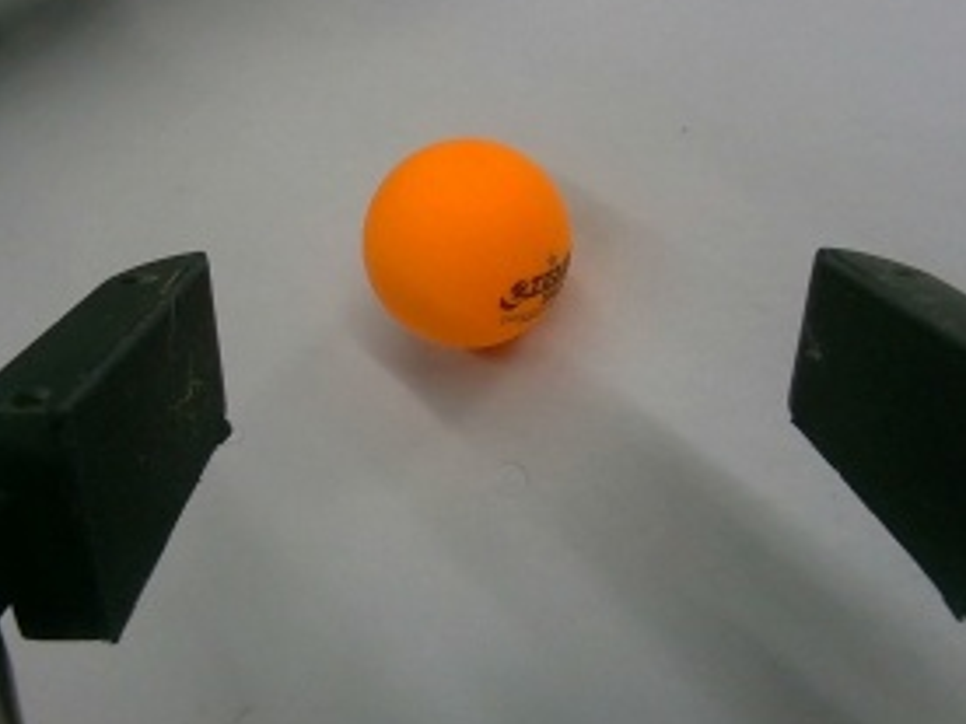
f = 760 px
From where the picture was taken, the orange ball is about 128 millimetres away.
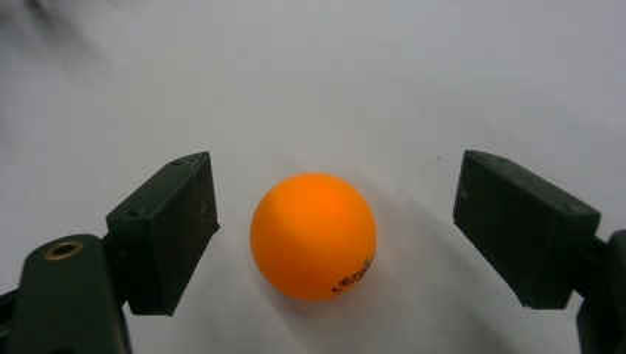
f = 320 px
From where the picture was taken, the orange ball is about 86 millimetres away.
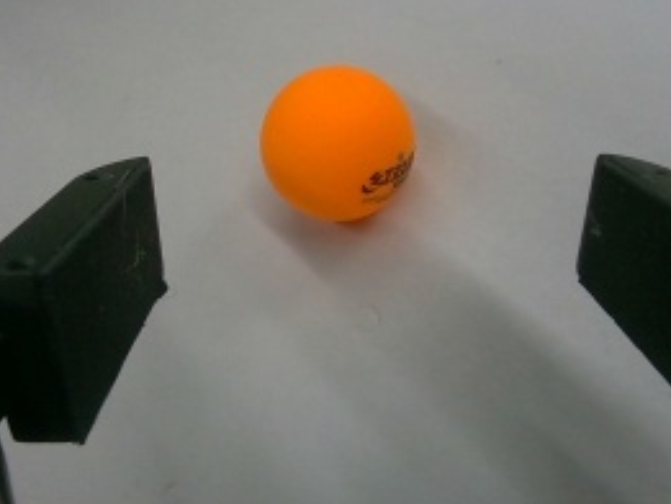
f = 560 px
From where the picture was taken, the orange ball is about 127 millimetres away.
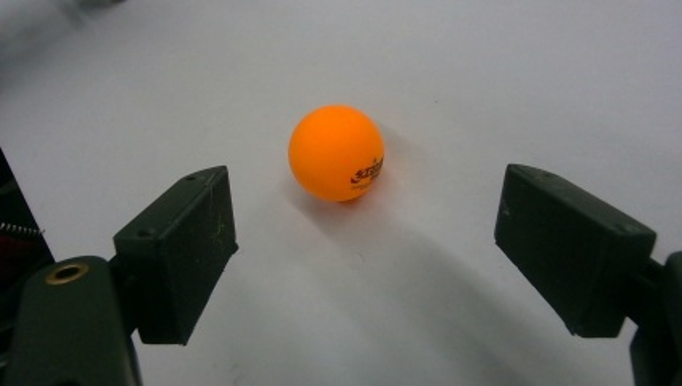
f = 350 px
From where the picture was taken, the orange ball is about 129 millimetres away.
